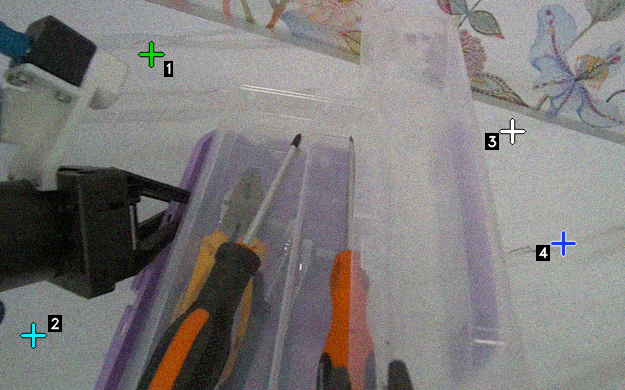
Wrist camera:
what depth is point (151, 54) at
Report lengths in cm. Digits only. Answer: 49.6
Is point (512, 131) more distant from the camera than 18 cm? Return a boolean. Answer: True
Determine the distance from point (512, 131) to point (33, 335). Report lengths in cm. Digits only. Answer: 56.4
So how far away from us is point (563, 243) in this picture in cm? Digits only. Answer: 36.6
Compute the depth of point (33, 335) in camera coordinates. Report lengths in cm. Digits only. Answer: 31.6
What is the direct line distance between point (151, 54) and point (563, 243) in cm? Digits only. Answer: 57.3
